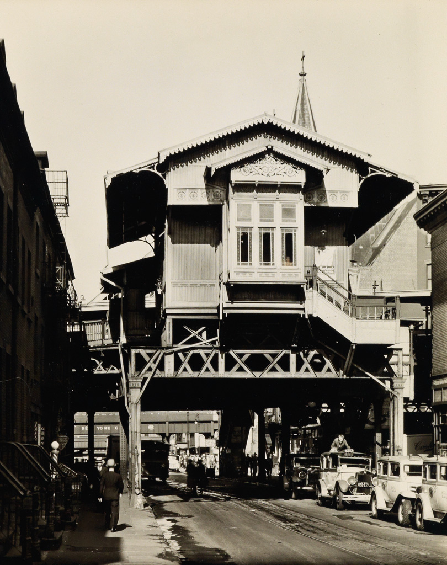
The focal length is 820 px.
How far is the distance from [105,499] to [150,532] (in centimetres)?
149

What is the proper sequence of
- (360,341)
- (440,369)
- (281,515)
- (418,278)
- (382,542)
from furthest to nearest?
(418,278)
(440,369)
(360,341)
(281,515)
(382,542)

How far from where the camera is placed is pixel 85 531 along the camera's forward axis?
2152 centimetres

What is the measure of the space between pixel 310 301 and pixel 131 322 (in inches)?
436

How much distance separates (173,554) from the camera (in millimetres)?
17016

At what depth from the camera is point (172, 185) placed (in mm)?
32750

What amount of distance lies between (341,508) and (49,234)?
1703 centimetres

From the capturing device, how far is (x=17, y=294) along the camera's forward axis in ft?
77.8

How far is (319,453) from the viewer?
43.1 metres

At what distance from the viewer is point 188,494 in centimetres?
3828

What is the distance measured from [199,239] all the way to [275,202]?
12.9 ft

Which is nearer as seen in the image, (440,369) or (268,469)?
(440,369)

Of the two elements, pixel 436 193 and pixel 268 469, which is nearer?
pixel 436 193

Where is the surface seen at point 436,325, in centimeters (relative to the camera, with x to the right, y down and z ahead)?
(986, 201, 3806)

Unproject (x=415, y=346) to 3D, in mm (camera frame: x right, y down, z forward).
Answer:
(11055, 3696, 47219)

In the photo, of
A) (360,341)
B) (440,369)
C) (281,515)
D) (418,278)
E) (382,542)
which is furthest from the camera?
(418,278)

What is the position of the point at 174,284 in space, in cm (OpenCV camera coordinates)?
(-197, 8, 3309)

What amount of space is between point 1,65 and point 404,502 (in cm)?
1588

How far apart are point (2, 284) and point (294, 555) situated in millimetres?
9735

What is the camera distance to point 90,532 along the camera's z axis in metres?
21.2

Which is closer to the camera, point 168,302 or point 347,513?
point 347,513

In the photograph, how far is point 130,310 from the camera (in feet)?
131

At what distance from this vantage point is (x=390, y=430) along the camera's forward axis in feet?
105
